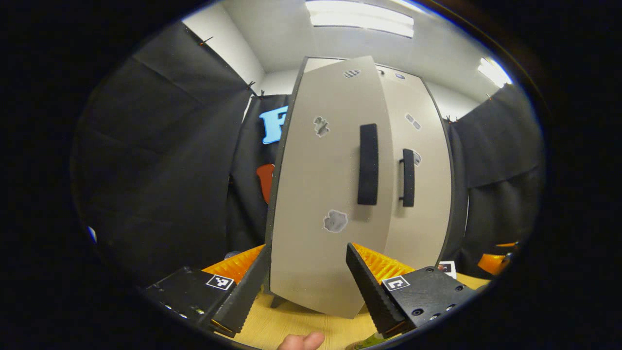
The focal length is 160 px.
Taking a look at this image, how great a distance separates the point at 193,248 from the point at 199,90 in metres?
1.047

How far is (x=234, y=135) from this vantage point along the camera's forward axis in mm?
1058

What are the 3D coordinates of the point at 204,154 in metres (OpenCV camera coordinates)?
(-0.629, -0.149, 0.749)

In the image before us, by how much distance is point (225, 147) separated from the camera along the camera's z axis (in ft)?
3.117

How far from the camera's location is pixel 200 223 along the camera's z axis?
2.151ft

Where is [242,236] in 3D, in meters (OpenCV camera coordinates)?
(-0.452, 0.453, 0.880)

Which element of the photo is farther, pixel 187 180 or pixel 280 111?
pixel 280 111

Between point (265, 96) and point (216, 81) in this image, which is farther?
point (265, 96)

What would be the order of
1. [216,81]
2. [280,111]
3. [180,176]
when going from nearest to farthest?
[180,176] < [216,81] < [280,111]

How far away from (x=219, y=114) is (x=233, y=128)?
0.203 metres

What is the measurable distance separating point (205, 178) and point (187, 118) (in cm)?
41.9

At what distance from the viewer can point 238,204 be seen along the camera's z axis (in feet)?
3.095

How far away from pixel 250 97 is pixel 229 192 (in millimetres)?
1089

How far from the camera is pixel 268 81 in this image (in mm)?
2143

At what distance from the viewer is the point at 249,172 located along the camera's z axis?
102.5 centimetres

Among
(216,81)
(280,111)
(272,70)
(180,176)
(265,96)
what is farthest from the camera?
(272,70)

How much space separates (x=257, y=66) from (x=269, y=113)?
1870 millimetres

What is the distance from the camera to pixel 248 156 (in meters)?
1.064

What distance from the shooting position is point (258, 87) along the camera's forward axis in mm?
2094

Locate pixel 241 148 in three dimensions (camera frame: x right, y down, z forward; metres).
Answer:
(-0.531, -0.238, 1.075)

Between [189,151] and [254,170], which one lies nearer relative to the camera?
[189,151]

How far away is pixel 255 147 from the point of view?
1.098 metres

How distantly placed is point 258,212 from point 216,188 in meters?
0.329
